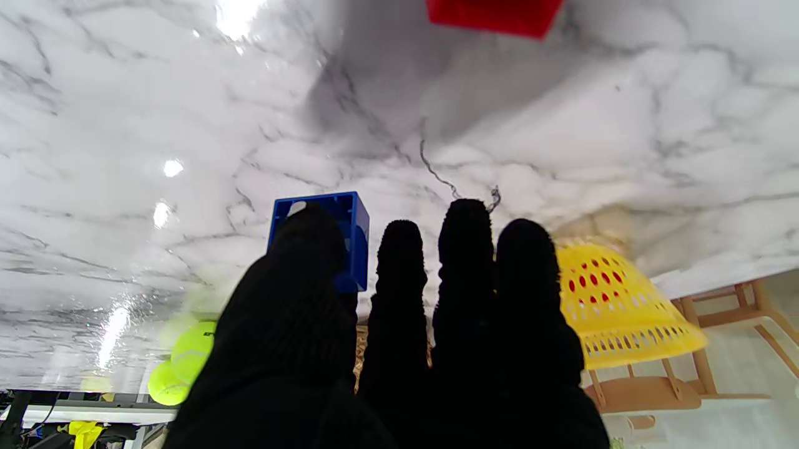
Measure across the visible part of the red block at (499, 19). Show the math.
Physical size ≈ 3.1 cm
Endpoints: (430, 19), (552, 19)
Apparent size = 552 − 430 = 122 px
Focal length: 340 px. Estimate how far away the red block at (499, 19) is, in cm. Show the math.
Depth = focal length × physical size ÷ apparent size = 340 × 3.1 ÷ 122 = 8.6 cm
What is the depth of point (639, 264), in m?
0.29
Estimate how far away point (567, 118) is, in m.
0.14
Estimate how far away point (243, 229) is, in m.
0.21
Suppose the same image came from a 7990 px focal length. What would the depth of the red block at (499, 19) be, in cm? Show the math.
Depth = focal length × physical size ÷ apparent size = 7990 × 3.1 ÷ 122 = 203.0 cm
